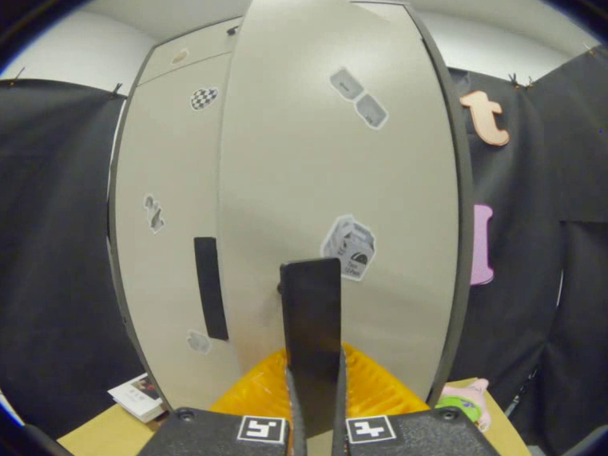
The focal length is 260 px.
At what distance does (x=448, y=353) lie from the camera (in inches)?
10.17

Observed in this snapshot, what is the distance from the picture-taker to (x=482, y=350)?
728 millimetres

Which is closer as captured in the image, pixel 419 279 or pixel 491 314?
pixel 419 279

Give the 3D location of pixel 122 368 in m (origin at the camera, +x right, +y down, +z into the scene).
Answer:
(-0.540, 0.441, 0.492)

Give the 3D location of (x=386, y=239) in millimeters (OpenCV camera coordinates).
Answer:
(85, 13, 256)

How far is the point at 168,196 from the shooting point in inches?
12.85

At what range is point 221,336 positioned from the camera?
0.953ft

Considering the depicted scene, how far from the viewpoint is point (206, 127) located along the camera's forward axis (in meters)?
0.317

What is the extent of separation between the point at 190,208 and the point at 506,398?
5.063 feet

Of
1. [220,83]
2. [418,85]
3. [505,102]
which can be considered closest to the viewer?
[418,85]

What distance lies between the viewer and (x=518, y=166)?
688 mm

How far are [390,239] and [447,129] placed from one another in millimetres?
166

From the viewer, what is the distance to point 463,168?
248 millimetres

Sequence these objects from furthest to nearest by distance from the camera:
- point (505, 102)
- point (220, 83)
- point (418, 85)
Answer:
point (505, 102) → point (220, 83) → point (418, 85)

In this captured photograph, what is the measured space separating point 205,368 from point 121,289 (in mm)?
211

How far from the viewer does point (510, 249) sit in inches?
27.72

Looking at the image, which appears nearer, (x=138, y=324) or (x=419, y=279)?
(x=419, y=279)

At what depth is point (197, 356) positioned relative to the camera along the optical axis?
33.4 cm

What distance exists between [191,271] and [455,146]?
0.383 m

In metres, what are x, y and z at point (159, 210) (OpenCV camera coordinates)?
(-0.210, -0.033, 0.330)

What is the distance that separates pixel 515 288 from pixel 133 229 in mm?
1148

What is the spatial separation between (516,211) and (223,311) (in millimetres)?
980

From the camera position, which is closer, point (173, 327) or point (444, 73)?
point (444, 73)
